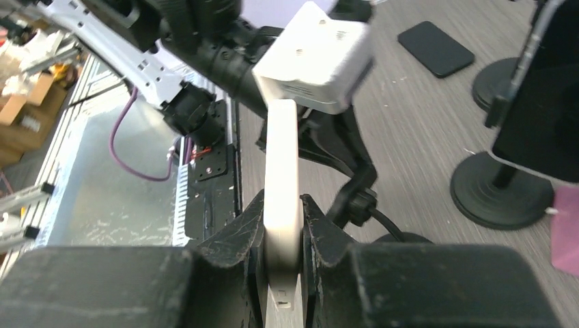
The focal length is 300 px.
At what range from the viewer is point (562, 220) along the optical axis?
0.330 m

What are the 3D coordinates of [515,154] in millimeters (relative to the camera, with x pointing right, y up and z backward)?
(194, 9, -253)

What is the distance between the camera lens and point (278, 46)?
15.2cm

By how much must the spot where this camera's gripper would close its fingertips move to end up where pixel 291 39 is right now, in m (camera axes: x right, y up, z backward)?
(0.003, 0.080, 0.000)

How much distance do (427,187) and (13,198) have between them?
951mm

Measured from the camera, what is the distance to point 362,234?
42.6cm

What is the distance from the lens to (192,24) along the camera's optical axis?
187 millimetres

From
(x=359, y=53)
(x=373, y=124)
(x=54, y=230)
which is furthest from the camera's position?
(x=54, y=230)

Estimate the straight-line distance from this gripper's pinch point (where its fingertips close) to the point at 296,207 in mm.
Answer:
49

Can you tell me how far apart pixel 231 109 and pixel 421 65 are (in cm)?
39.6

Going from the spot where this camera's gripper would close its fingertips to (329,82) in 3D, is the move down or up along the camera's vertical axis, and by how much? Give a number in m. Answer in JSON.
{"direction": "up", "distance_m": 0.054}

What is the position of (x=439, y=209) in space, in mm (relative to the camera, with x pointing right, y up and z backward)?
(206, -62, -407)

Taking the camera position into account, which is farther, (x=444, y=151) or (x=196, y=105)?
(x=196, y=105)

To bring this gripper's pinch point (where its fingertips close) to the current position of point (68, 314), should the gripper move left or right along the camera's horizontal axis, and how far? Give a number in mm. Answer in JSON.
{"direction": "left", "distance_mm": 19}

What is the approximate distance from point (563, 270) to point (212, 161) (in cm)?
54.4

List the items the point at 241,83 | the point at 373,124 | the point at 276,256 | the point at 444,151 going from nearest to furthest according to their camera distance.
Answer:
the point at 276,256, the point at 241,83, the point at 444,151, the point at 373,124

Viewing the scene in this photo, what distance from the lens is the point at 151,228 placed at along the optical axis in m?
0.565

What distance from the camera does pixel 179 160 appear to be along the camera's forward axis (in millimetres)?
633

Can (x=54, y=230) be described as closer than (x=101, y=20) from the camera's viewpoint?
No

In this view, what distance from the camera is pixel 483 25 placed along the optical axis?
53.6cm

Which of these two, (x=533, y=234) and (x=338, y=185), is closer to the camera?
(x=533, y=234)

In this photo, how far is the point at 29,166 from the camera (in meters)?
2.355

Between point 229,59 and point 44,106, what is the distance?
125.31 inches

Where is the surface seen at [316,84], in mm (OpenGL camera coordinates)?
(12, 37, -136)

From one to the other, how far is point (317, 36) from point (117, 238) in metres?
0.602

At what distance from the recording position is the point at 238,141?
609 millimetres

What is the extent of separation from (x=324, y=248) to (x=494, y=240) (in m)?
0.386
